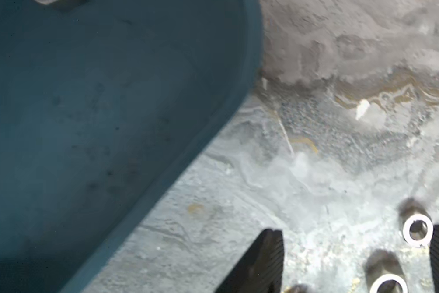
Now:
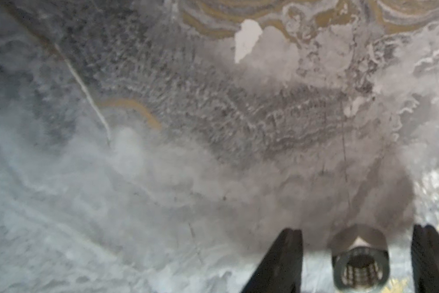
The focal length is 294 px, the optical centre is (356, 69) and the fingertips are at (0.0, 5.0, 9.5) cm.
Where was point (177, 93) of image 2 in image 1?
[328, 135]
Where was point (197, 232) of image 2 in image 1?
[330, 211]
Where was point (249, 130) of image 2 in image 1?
[360, 154]
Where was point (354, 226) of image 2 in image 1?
[411, 208]
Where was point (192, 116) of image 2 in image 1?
[334, 146]
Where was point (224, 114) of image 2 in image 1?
[349, 146]
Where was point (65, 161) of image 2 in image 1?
[269, 170]
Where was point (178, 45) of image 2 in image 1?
[330, 111]
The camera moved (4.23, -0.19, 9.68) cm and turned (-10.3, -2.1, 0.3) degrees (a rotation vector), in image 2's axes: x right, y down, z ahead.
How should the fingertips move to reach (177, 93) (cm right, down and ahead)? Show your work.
Match in image 1: (328, 135)
Lens distortion: small
Without the rotation = (328, 135) rotated by (10.3, 2.1, -0.3) degrees = (340, 81)
Disparity in x = 340 - 177 = 163 px
Pixels from centre = 340 - 356 = -16 px
Depth = (focal length * move right - pixels from centre * move ahead) / disparity = (294 * 4.23 - (-16) * 9.68) / 163 = (1243.62 - (-154.88)) / 163 = 1398.5 / 163 = 8.6 cm
Right of the camera = (x - centre x) * depth / focal length = (177 - 356) * 8.6 / 294 = -5.2 cm
Down from the camera = (y - centre y) * depth / focal length = (93 - 69) * 8.6 / 294 = 0.7 cm
Offset = (right, down, depth) - fingertips = (-5.2, 0.7, 8.6) - (0.0, 5.0, 9.5) = (-5.2, -4.3, -0.9) cm
Between the fingers? no
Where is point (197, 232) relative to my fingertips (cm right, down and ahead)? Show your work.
Match in image 1: (330, 211)
Lens distortion: small
Without the rotation = (330, 211) rotated by (10.3, 2.1, -0.3) degrees = (343, 150)
Disparity in x = 343 - 197 = 146 px
Pixels from centre = 343 - 356 = -13 px
Depth = (focal length * move right - pixels from centre * move ahead) / disparity = (294 * 4.23 - (-13) * 9.68) / 146 = (1243.62 - (-125.84)) / 146 = 1369.46 / 146 = 9.4 cm
Right of the camera ≈ -5.1 cm
Down from the camera ≈ 4.9 cm
Offset = (right, down, depth) - fingertips = (-5.1, 4.9, 9.4) - (0.0, 5.0, 9.5) = (-5.1, -0.1, -0.1) cm
Between the fingers? no
